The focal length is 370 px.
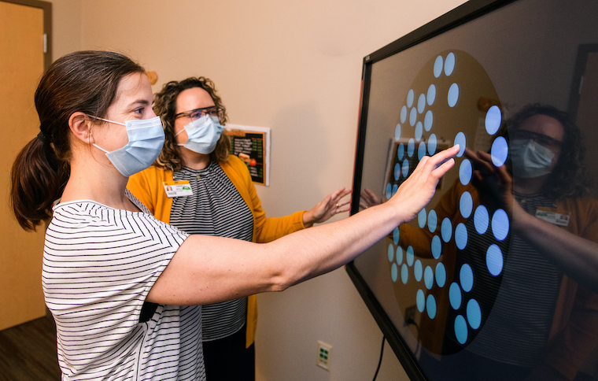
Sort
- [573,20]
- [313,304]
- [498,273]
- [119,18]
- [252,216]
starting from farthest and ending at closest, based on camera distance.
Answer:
[119,18] > [313,304] > [252,216] > [498,273] > [573,20]

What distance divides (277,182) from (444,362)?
1.37 meters

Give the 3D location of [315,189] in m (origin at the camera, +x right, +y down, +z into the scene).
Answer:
(0.08, -0.01, 1.83)

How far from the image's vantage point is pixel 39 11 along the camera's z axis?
2904 millimetres

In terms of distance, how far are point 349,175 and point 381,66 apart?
22.9 inches

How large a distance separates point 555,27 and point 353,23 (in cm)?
116

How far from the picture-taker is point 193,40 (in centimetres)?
224

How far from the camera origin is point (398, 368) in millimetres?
1514

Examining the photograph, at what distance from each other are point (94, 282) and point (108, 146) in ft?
1.11

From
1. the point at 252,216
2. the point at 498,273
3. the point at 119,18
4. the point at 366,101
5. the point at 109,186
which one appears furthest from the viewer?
the point at 119,18

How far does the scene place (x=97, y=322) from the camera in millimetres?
831

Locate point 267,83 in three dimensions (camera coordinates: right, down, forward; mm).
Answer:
(-162, -557, 1931)

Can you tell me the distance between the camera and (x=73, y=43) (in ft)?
10.3

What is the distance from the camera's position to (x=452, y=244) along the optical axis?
2.52ft

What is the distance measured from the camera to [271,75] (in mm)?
1906

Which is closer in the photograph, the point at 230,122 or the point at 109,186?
the point at 109,186

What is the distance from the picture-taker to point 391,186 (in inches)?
43.5

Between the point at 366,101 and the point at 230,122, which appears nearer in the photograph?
the point at 366,101

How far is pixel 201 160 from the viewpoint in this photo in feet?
5.22

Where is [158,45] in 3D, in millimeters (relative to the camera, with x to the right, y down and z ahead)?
(-944, -976, 2484)

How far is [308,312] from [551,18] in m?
1.70

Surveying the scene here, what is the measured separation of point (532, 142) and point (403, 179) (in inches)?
18.9

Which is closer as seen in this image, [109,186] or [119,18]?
[109,186]
